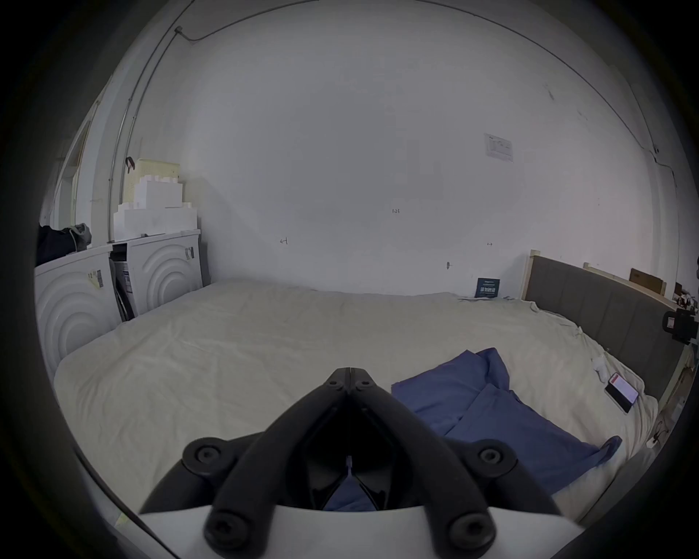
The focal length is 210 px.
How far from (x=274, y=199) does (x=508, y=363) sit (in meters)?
1.362

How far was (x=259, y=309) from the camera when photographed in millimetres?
819

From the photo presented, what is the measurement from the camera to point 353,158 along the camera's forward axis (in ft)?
3.383

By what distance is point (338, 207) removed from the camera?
1.114 metres

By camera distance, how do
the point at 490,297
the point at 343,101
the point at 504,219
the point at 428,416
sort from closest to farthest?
the point at 428,416 < the point at 343,101 < the point at 504,219 < the point at 490,297

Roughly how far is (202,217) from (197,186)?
0.797 feet

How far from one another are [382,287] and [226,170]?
1.289 meters

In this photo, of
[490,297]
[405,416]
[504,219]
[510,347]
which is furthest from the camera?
[490,297]

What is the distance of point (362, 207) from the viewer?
1102 mm

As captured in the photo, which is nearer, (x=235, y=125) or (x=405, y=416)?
(x=405, y=416)

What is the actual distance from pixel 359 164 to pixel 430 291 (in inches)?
33.34

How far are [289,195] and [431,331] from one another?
1.033 metres

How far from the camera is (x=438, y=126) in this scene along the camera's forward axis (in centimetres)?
92.3

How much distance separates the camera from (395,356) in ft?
1.835

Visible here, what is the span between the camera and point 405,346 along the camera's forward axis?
2.012 ft

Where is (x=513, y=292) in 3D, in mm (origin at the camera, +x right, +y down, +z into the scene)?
(1115, 79, 1126)

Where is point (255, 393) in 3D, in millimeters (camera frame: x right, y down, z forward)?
(-212, 254, 389)

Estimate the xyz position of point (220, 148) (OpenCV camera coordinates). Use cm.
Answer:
(-90.4, -91.7, 105.8)

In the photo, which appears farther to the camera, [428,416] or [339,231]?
[339,231]

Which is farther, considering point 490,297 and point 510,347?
point 490,297

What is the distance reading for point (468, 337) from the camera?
0.650 m

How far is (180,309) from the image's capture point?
0.712m

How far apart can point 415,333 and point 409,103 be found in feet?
4.138
